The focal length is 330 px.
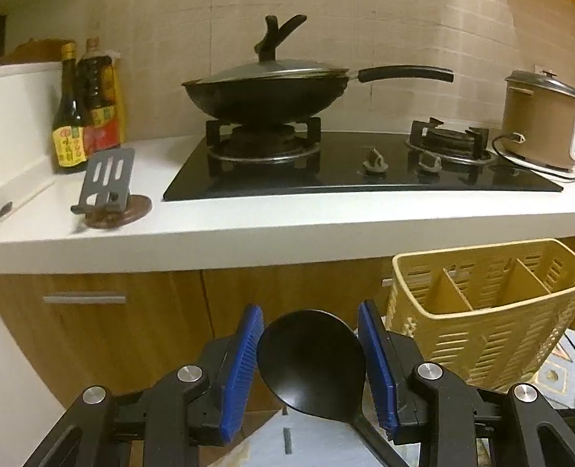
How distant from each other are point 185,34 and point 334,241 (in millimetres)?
731

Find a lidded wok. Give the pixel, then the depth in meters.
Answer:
(264, 91), 0.467 meters

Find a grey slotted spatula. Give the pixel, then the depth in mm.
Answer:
[110,184], 343 mm

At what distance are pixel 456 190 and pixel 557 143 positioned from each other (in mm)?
491

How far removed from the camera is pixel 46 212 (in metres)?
0.40

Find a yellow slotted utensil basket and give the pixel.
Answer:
(485, 310)

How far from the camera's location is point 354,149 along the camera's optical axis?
2.084 feet

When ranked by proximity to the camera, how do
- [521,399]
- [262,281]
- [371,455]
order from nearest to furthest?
[521,399] → [371,455] → [262,281]

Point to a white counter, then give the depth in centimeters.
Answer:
(311, 220), 36.0 centimeters

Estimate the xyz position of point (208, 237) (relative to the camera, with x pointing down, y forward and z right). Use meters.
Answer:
(0.005, 0.348, -0.086)

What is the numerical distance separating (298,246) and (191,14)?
74.0 centimetres

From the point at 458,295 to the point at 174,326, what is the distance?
1.175 feet

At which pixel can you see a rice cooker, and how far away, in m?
[544,119], 0.605 m

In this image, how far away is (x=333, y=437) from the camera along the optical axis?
0.806ft

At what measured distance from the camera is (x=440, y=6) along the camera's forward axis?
0.73m

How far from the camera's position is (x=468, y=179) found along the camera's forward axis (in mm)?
495

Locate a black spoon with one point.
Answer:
[311,363]

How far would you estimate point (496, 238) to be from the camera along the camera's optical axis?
1.297 ft

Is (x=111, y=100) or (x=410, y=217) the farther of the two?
(x=111, y=100)

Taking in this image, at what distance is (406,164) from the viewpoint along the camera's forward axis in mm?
545

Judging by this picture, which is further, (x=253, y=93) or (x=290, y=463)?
(x=253, y=93)

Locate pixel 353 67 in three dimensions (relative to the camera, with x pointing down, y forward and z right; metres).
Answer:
(-0.468, 0.817, 0.178)

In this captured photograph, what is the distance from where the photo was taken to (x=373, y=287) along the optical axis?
0.42 m
